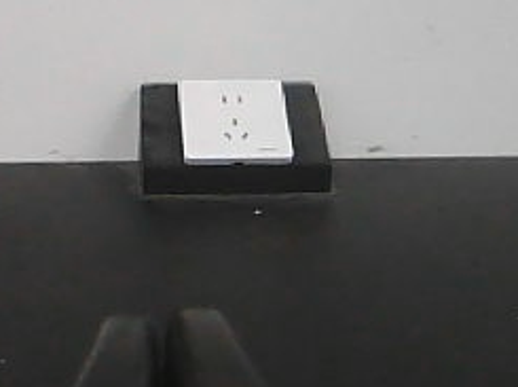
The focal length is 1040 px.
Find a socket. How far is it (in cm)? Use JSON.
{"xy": [233, 121], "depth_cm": 82.6}
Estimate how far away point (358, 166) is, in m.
0.880
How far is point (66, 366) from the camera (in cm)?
54.8
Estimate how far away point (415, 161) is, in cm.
88.7
